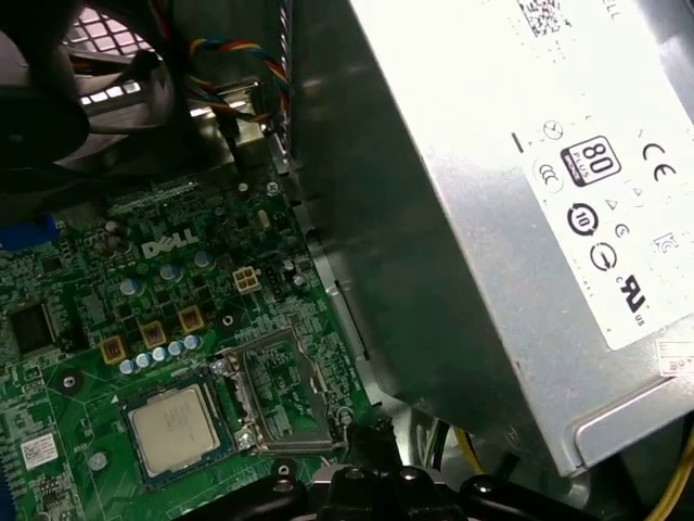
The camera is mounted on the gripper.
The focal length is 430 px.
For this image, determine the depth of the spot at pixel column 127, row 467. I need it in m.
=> 0.191 m
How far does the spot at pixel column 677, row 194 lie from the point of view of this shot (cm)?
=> 8.9 cm
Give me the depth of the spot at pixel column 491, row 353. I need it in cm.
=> 8.4 cm
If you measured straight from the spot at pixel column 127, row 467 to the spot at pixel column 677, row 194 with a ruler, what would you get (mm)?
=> 223 mm
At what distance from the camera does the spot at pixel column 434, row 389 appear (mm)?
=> 131 mm
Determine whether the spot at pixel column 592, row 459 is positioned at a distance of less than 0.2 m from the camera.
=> yep
